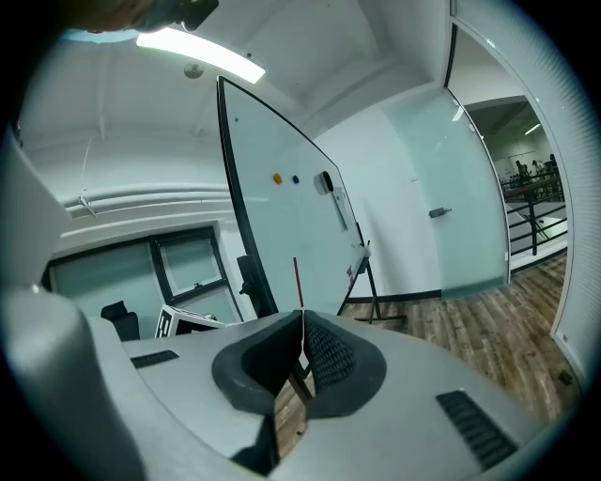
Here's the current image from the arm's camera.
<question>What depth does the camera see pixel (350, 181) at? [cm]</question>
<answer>169.7 centimeters</answer>
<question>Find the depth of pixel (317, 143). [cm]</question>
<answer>184.0 centimeters</answer>
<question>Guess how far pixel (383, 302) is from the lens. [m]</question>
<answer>1.711 meters</answer>
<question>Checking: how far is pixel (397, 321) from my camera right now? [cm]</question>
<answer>126.5 centimeters</answer>
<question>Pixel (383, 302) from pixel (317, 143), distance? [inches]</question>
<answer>96.9 inches</answer>
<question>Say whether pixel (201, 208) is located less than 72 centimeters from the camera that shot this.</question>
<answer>No</answer>
